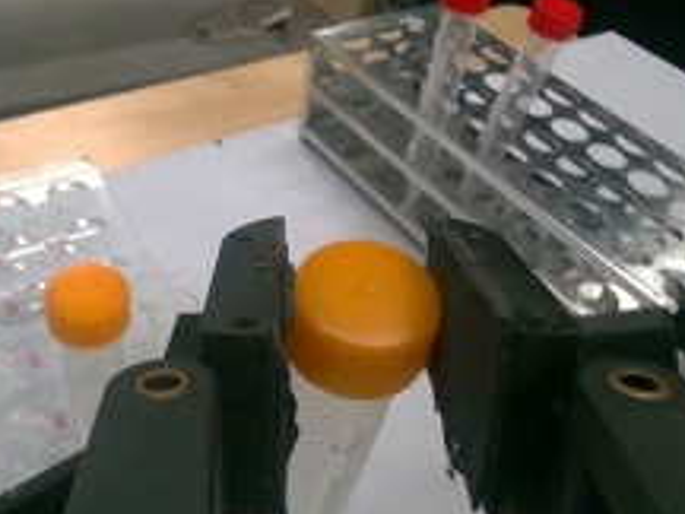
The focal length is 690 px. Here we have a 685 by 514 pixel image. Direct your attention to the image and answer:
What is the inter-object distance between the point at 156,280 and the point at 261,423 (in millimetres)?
176

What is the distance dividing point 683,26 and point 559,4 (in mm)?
950

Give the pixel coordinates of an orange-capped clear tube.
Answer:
(363, 315)

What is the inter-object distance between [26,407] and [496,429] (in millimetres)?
164

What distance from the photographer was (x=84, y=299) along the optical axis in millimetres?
165

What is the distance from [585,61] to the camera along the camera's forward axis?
0.58 metres

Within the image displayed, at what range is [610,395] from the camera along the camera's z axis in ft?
0.23

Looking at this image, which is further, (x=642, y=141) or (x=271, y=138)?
(x=271, y=138)

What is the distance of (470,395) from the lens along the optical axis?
0.289ft

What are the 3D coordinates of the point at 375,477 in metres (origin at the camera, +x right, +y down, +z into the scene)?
(0.013, 0.090, 0.281)

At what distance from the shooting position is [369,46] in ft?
1.27

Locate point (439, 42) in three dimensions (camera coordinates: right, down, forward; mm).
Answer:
(45, -100, 329)

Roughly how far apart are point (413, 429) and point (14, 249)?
179 millimetres

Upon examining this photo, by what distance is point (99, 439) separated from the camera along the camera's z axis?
62 millimetres

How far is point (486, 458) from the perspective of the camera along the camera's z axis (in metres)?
0.08

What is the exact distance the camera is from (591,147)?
346mm

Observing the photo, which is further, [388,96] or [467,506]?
[388,96]

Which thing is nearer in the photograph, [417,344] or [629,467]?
[629,467]
